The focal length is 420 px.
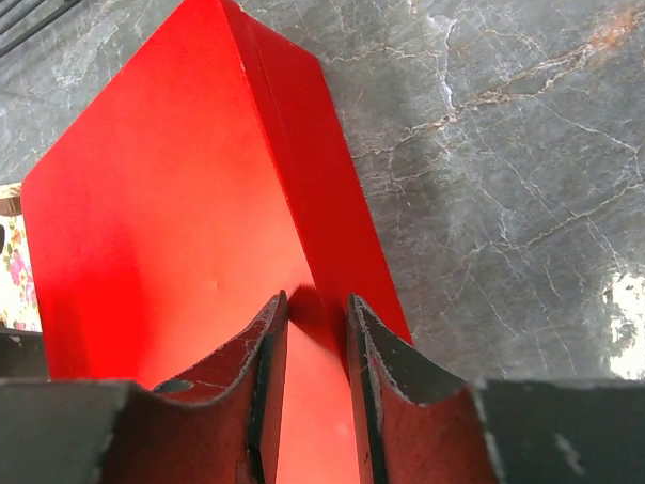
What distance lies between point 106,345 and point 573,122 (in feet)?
0.775

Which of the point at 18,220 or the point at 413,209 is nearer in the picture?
the point at 413,209

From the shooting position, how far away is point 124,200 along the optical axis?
7.70 inches

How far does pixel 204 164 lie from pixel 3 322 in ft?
1.347

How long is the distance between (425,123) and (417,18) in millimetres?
49

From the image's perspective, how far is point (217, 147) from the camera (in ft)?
0.527

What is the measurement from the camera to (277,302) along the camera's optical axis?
0.440 ft

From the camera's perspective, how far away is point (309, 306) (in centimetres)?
14.3

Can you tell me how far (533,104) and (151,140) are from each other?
162 millimetres

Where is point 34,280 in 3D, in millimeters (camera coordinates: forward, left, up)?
(250, 174, -23)

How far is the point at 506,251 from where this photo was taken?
0.177 meters

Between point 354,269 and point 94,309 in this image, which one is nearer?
point 354,269

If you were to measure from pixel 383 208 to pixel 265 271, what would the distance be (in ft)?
0.260

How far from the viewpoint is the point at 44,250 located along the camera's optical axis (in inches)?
9.50

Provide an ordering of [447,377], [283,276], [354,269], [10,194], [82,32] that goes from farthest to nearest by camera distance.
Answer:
[10,194]
[82,32]
[354,269]
[283,276]
[447,377]

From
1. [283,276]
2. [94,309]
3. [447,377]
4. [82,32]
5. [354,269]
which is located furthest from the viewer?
[82,32]

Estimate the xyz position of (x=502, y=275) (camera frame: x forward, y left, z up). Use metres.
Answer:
(0.178, -0.077, -0.014)

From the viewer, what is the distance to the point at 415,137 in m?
0.197

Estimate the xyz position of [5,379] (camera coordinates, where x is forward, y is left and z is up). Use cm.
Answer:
(26.2, 20.2, -8.8)

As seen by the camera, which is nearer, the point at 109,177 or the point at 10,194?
the point at 109,177

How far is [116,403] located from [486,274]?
0.173 m

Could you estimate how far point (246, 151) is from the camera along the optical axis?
0.500 feet

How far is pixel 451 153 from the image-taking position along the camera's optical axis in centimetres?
18.9
